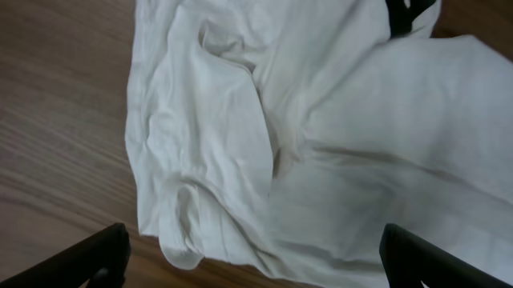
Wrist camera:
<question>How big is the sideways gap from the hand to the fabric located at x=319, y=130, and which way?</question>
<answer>Right by 2.4 in</answer>
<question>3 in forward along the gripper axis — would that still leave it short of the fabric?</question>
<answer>Yes</answer>
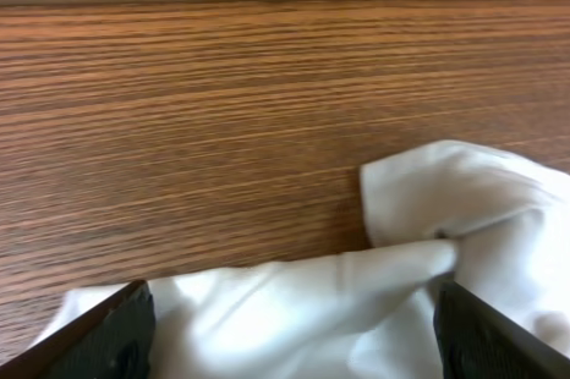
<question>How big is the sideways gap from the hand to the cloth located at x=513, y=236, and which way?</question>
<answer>Right by 2.3 in</answer>
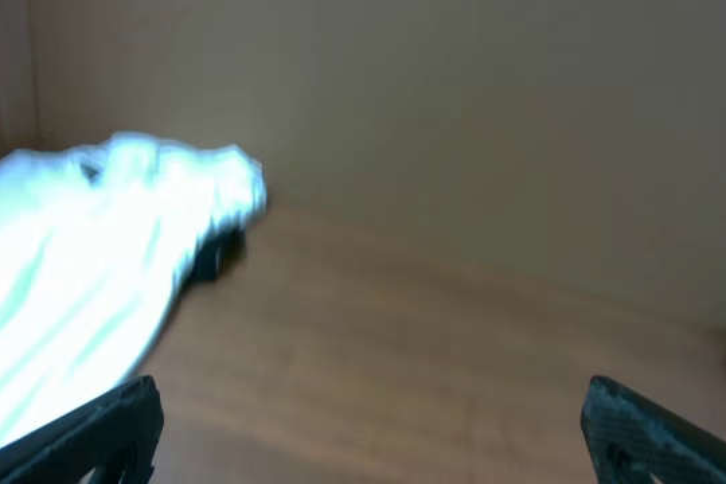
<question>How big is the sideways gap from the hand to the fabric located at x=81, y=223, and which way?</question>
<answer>Left by 10.9 in</answer>
